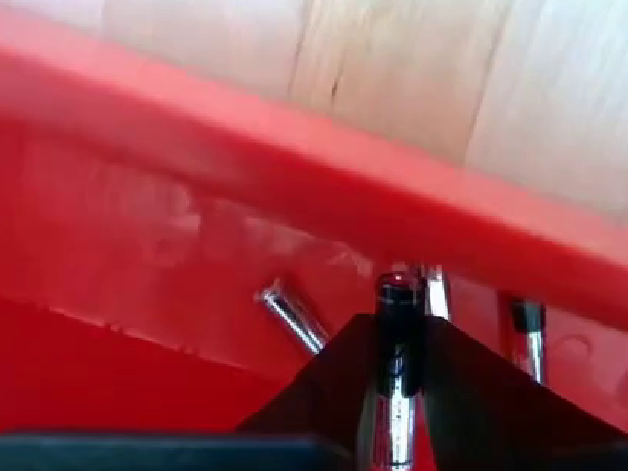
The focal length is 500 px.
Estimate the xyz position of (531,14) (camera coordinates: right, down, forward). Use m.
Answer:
(0.051, -0.051, 0.114)

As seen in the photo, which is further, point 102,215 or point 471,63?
point 102,215

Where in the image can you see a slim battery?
[395, 372]

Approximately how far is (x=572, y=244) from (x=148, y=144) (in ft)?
0.375

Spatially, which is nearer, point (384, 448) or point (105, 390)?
point (384, 448)

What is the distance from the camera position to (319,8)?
0.117 meters

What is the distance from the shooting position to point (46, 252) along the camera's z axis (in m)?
0.144

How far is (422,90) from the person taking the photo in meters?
0.121

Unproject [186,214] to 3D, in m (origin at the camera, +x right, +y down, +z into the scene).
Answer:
(-0.035, -0.006, 0.137)

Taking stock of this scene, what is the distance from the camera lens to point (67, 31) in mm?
123

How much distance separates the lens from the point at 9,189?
0.455 ft

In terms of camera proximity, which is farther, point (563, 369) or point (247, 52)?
point (563, 369)

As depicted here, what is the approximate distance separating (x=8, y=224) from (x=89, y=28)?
60 mm

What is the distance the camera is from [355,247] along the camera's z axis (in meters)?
0.134

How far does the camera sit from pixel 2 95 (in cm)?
12.7

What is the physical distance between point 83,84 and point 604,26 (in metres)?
0.125

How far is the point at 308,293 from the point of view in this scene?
0.464 ft

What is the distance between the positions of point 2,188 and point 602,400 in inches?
7.32
